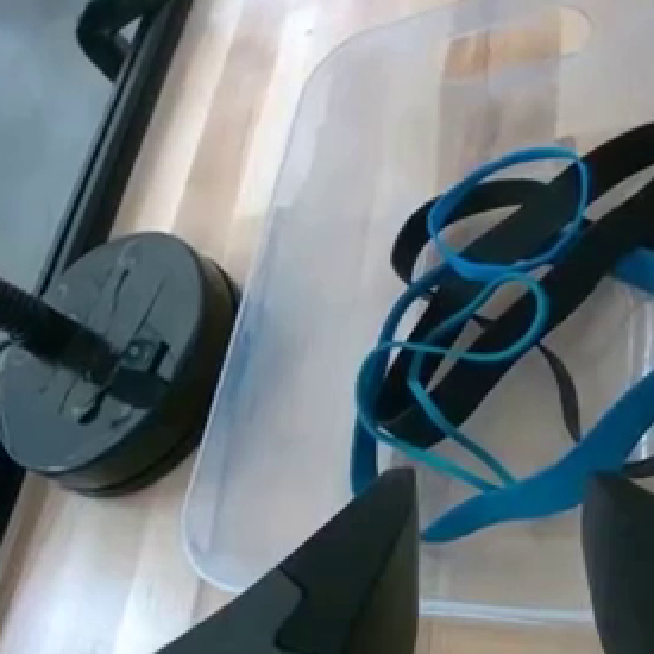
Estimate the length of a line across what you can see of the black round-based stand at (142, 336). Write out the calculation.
Real span: about 11.3 cm
Edge pixels: (48, 474), (197, 256)
Span in the image = sqrt((197 - 48)^2 + (474 - 256)^2) = 264 px
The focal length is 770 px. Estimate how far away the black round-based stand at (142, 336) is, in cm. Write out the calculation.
Depth = focal length * real span / span in the image = 770 * 11.3 / 264 = 33.0 cm
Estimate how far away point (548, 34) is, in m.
0.347
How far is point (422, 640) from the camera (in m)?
0.250
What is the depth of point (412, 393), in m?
0.255
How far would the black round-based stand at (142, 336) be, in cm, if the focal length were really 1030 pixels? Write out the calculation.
Depth = focal length * real span / span in the image = 1030 * 11.3 / 264 = 44.1 cm
